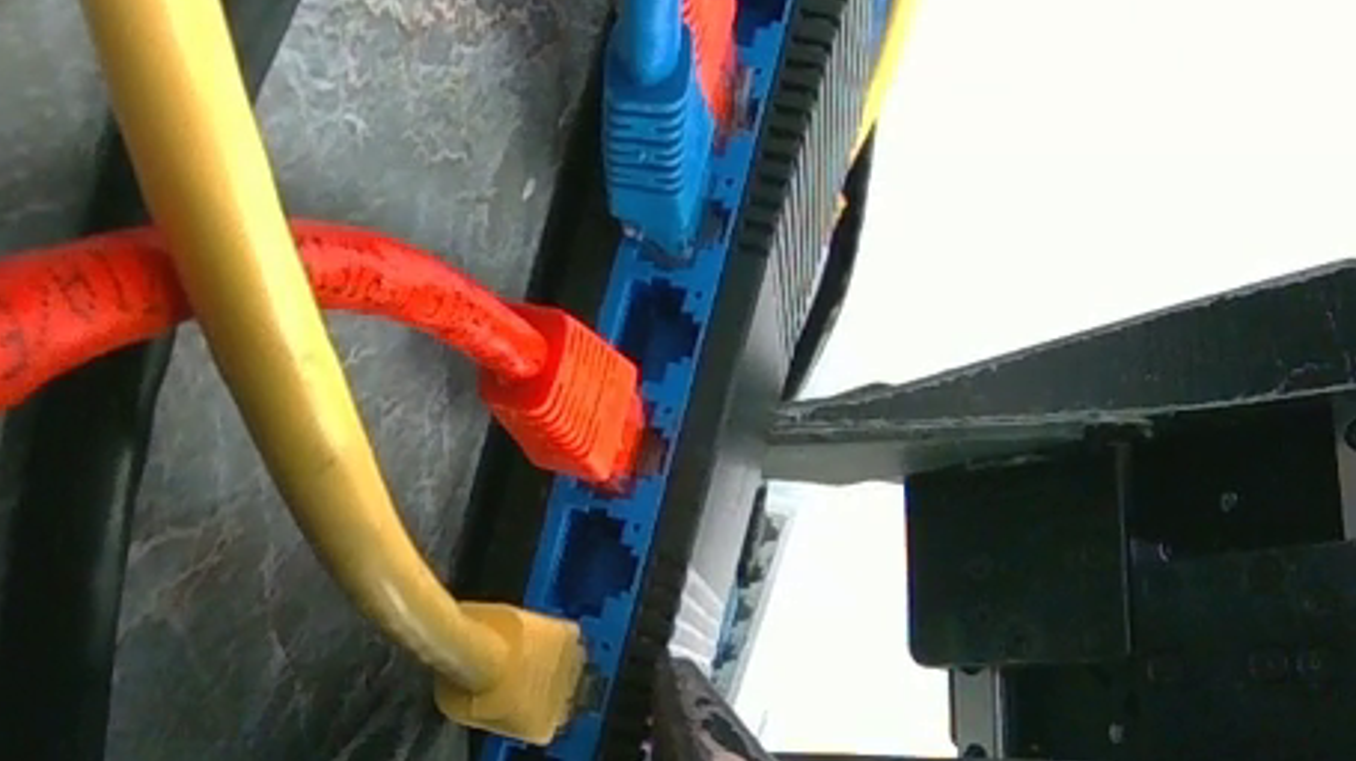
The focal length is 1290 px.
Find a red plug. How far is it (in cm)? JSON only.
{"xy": [569, 411], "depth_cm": 13.4}
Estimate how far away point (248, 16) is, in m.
0.08
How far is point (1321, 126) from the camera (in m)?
0.55
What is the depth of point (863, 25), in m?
0.19
